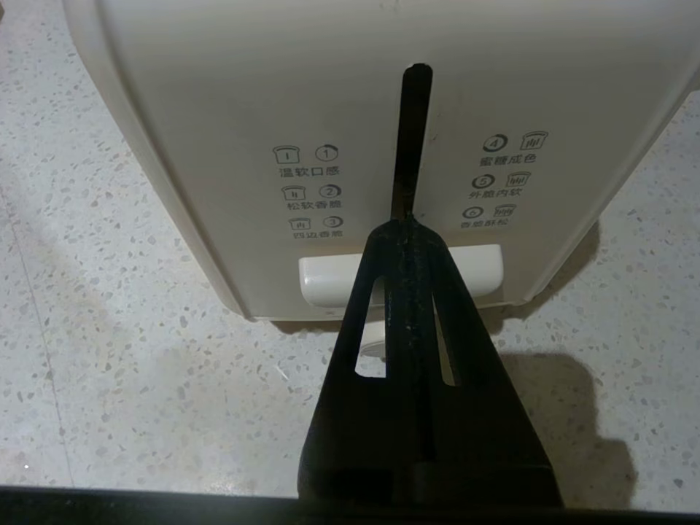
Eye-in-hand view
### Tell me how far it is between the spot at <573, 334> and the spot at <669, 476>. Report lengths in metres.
0.069 m.

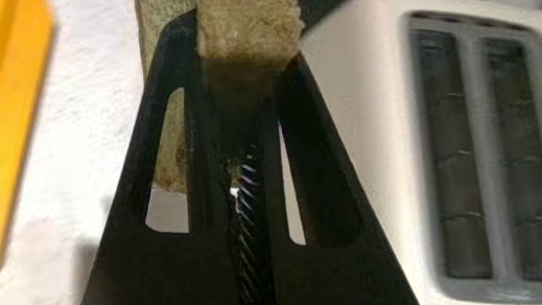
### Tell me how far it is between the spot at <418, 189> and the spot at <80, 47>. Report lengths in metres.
0.239 m.

